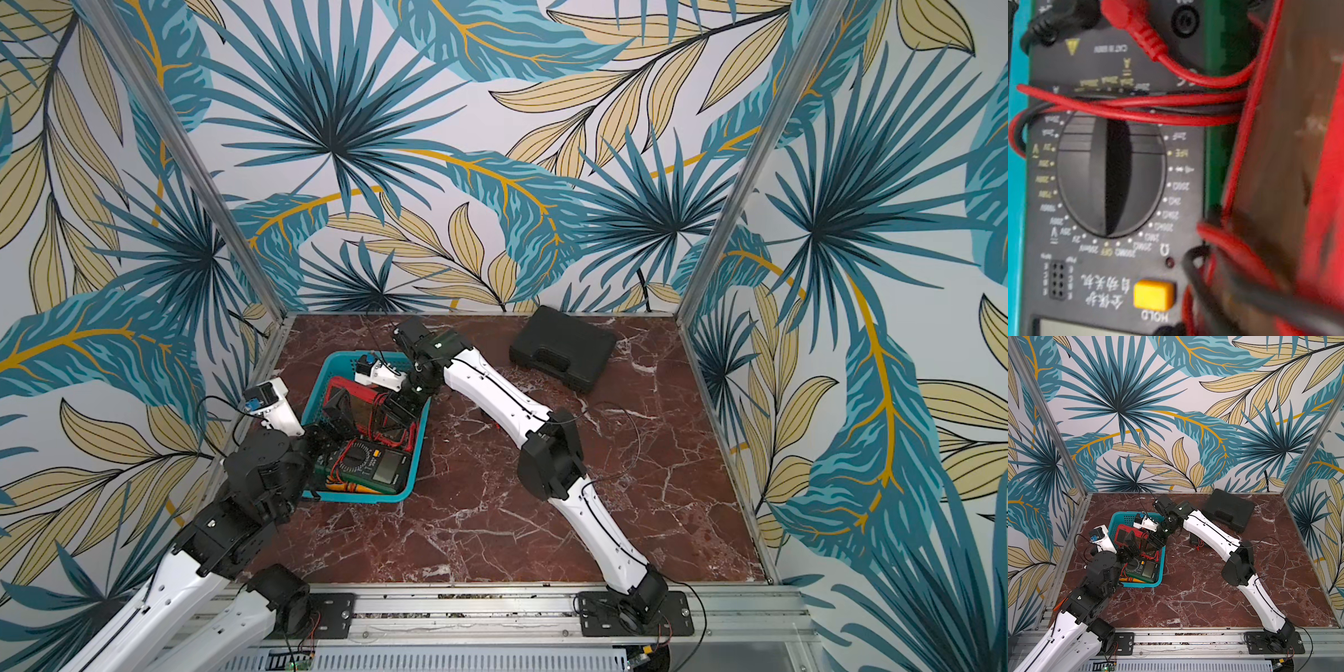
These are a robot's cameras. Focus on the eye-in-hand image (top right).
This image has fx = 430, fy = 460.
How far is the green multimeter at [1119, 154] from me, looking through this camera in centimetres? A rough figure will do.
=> 15
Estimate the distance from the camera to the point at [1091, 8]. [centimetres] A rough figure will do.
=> 15
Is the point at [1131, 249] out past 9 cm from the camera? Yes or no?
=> Yes
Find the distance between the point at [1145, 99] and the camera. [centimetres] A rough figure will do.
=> 14
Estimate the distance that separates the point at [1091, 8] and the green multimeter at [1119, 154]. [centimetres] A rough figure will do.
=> 5
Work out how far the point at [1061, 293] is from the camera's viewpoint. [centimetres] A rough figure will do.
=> 17
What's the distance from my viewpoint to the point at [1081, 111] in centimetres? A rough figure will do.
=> 16
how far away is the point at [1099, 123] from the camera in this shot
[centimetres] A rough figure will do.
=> 15
